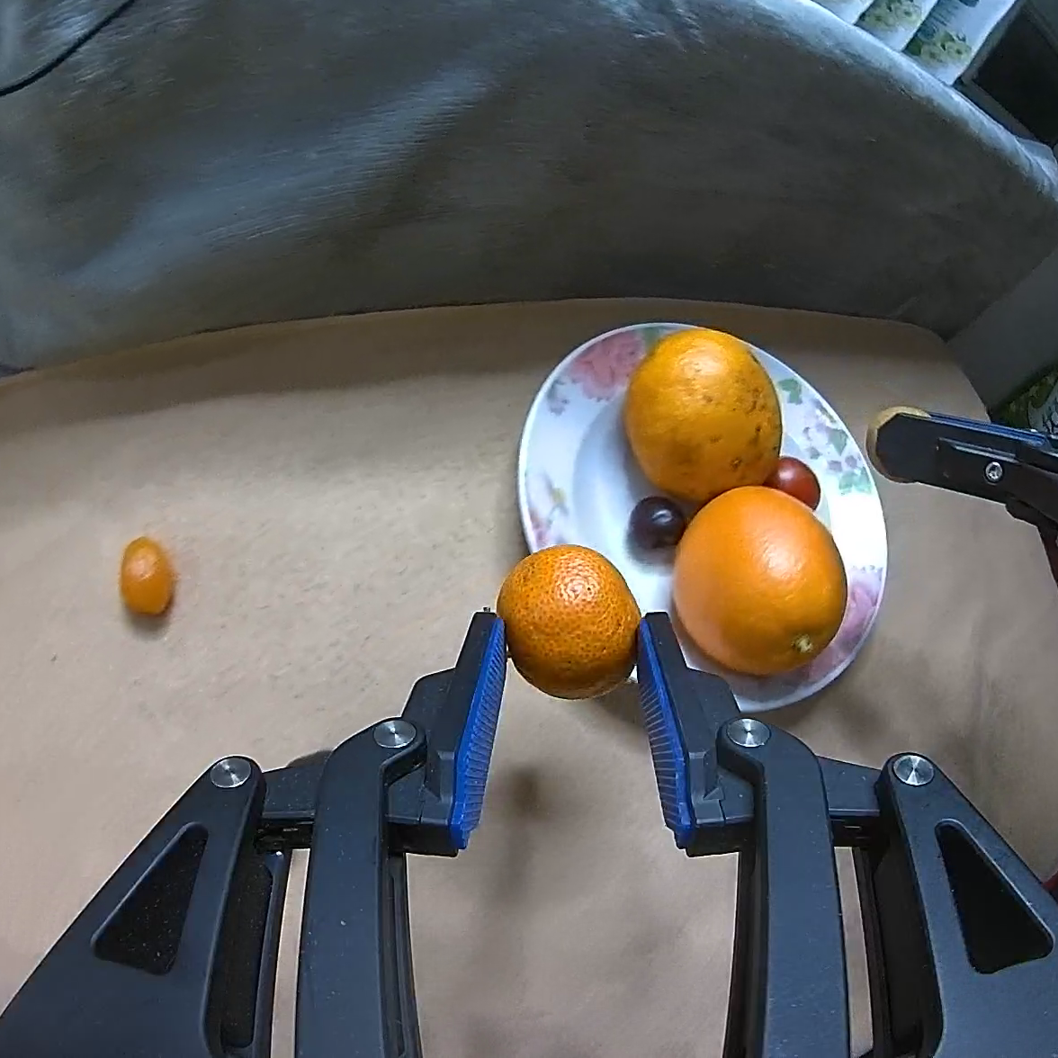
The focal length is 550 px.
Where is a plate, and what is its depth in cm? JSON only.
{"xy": [572, 474], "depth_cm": 22.1}
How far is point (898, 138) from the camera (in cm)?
19.8
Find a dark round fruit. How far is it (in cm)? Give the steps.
Position in the image: (657, 523)
Endpoints: (643, 551), (669, 499)
Size in the image = sqrt((669 - 643)^2 + (551 - 499)^2) = 58 px
True size ≈ 2.4 cm
Depth = focal length * true size / size in the image = 550 * 2.4 / 58 = 22.8 cm
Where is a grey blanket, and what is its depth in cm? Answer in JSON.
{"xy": [401, 140], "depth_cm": 15.1}
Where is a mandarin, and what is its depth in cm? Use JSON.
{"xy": [569, 620], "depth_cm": 11.4}
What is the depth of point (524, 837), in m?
0.170
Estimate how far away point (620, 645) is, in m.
0.117
